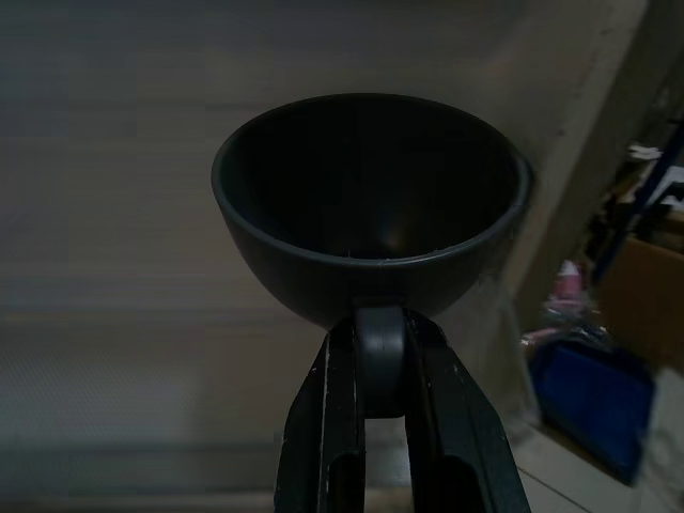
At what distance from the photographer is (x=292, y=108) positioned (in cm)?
15.4

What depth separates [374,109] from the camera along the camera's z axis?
16.2 centimetres

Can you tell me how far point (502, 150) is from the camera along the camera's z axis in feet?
0.425

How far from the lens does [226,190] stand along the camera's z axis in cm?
12.3

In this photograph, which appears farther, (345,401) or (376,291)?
(376,291)

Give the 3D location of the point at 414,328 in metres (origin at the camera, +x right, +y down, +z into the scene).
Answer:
(0.015, 0.017, 0.093)

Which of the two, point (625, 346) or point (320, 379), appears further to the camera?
point (625, 346)

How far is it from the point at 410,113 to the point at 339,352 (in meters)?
0.106

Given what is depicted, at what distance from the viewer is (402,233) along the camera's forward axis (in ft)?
0.593

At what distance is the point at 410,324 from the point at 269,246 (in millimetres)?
37

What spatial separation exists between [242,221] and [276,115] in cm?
5.9

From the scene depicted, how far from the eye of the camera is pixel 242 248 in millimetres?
116

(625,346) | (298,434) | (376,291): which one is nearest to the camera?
(298,434)

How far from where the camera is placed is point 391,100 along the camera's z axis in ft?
0.525

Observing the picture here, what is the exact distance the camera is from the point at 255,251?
10.9 centimetres

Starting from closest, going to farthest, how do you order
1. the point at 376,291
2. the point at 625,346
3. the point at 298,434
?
the point at 298,434 < the point at 376,291 < the point at 625,346

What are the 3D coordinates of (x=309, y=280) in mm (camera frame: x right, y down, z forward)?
(-8, 7, 105)

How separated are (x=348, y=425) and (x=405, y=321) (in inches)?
1.26

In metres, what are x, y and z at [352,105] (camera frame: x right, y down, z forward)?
(0.004, -0.054, 0.161)

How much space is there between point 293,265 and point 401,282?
0.084 ft

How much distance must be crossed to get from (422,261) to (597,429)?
0.973m

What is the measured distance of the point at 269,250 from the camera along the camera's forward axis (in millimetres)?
104
